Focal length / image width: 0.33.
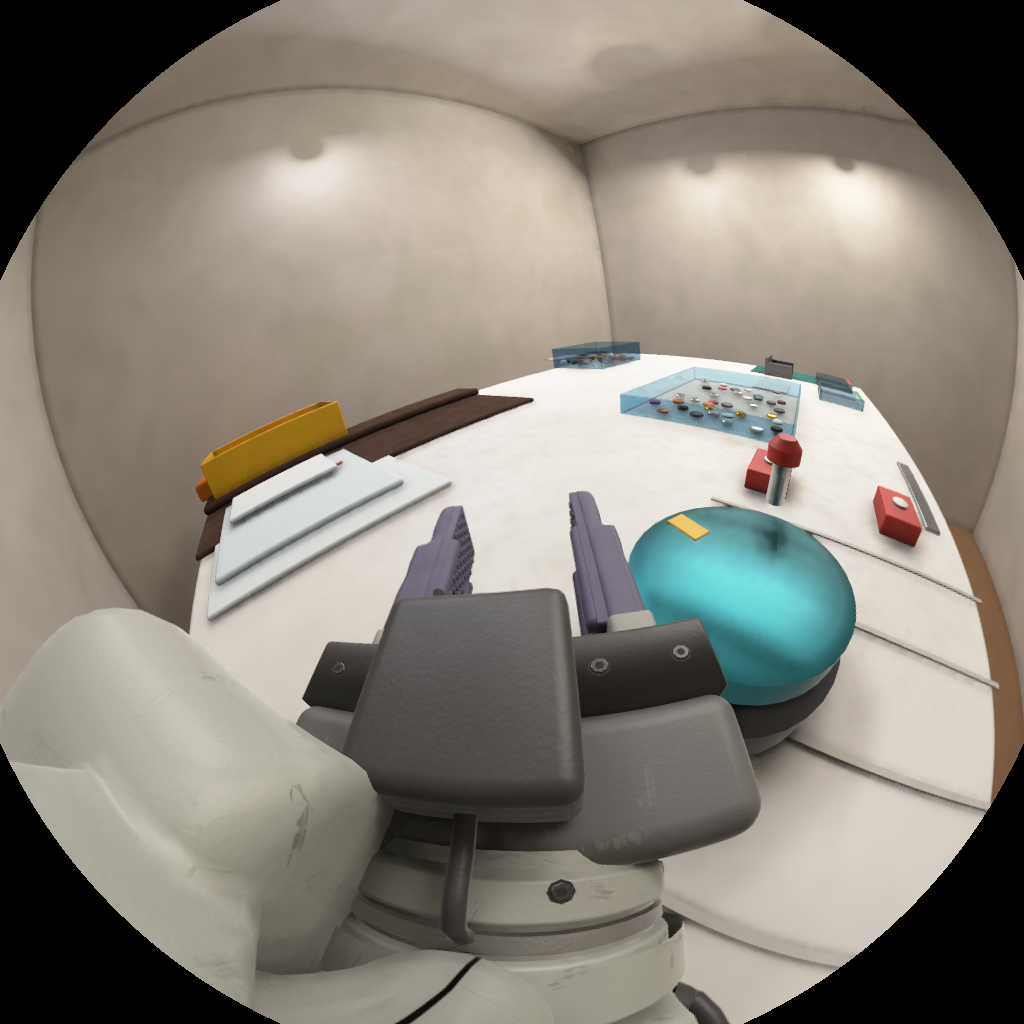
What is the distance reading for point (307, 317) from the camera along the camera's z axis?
1.049 meters

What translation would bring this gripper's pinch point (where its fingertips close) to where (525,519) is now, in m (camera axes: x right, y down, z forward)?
(0.012, 0.003, 0.227)

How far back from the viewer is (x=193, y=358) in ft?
2.550

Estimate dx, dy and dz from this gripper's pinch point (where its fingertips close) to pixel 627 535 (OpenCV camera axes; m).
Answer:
(0.114, 0.018, 0.171)

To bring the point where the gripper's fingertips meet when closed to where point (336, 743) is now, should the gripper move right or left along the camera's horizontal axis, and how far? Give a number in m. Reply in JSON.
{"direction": "left", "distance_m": 0.039}

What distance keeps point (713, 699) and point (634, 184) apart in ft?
9.609

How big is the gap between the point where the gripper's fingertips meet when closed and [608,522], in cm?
22.0

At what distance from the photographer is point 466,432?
727mm

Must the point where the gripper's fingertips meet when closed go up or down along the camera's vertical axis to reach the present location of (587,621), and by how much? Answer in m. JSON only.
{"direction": "down", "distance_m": 0.024}

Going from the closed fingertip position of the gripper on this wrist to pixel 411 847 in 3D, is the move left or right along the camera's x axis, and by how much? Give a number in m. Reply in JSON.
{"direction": "left", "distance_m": 0.019}

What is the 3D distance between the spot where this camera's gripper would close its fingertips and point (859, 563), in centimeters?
35.6

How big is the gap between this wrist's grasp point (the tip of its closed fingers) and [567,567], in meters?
0.160

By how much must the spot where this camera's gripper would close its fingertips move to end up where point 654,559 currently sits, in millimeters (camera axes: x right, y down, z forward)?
(79, 22, 26)

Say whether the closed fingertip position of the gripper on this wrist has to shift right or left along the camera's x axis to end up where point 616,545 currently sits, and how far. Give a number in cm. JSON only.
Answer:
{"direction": "right", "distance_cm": 3.2}

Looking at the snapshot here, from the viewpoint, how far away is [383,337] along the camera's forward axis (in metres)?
1.310

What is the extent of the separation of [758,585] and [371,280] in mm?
1657

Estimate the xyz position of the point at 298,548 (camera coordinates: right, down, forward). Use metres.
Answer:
(-0.286, 0.049, 0.390)

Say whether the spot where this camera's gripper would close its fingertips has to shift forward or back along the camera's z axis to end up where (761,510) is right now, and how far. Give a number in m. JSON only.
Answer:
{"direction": "forward", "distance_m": 0.162}

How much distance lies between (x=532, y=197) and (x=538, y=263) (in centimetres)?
50.4

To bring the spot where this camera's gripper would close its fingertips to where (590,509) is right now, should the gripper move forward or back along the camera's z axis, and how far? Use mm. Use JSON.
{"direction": "back", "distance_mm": 26}
